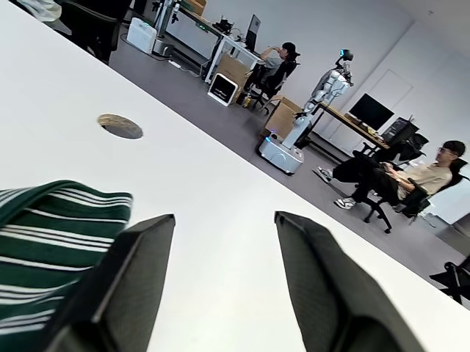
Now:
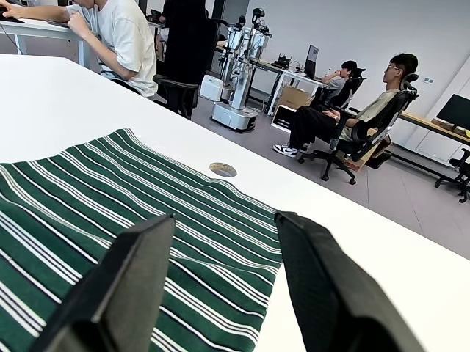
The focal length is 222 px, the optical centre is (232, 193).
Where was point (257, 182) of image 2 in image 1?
[171, 151]
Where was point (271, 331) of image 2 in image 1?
out of view
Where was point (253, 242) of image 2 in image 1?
hidden
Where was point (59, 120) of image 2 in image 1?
out of view
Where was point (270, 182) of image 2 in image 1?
[189, 152]
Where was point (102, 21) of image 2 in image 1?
out of view
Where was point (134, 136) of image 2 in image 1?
out of view
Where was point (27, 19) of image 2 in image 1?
out of view
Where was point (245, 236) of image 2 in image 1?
hidden
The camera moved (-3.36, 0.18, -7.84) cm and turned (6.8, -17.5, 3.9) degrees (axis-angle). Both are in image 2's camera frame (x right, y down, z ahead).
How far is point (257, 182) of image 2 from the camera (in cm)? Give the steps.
Match in image 1: (171, 151)
Lens distortion: small
Corrected for the turn = (171, 151) rotated by (-6.8, 17.5, -3.9) degrees = (239, 181)
Parallax in x = 239 - 257 = -18 px
Pixels from centre = 239 - 232 = 7 px
Depth = (focal length × move right - pixels from centre × move ahead) / parallax = (222 × (-3.36) - 7 × (-7.84)) / (-18) = (-745.92 - (-54.88)) / (-18) = -691.04 / (-18) = 38.4 cm
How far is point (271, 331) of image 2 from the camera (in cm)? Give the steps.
Match in image 1: out of view, so can't triangulate
Depth ≈ 19.3 cm
